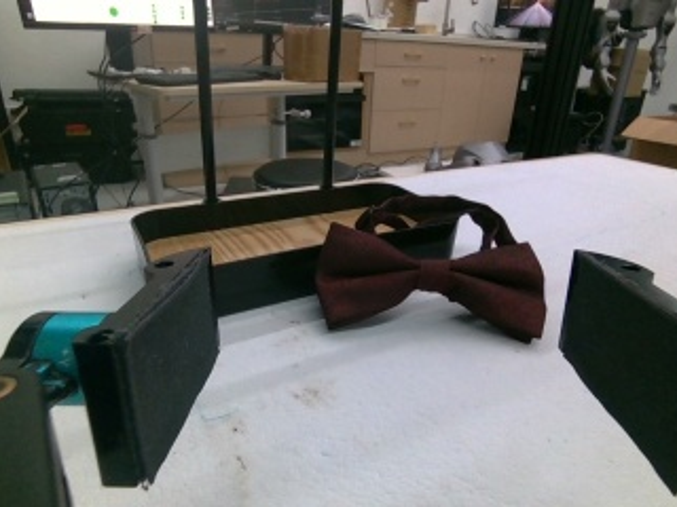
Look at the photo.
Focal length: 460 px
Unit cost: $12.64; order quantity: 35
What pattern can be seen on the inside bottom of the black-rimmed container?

It has a light brown wood-grain pattern with darker streaks.

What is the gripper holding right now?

Nothing; it's open and empty

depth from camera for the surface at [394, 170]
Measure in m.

3.00 meters

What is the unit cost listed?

$12.64

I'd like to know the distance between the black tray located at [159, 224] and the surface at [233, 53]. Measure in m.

2.33 meters

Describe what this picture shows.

A dark red bow tie leans against a black tray with a wood-look base on a white surface, between two black gripper fingers, with cabinets and equipment in the background.

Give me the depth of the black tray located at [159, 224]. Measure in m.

0.30 meters

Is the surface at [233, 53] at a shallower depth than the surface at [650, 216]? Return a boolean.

false

